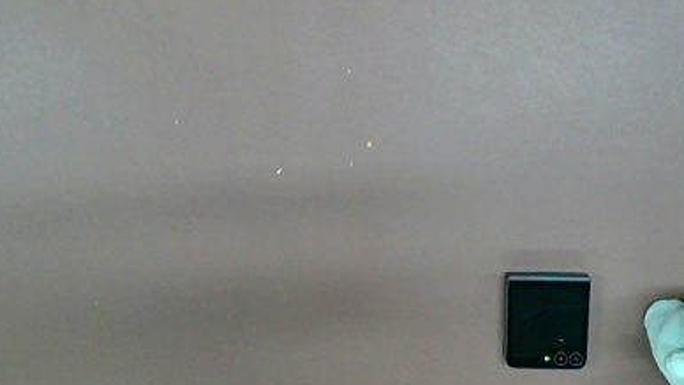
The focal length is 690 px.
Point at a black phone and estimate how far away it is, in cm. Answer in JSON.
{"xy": [543, 304], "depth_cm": 58.7}
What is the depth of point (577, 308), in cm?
58.5
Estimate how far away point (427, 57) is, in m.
0.573
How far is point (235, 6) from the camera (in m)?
0.572
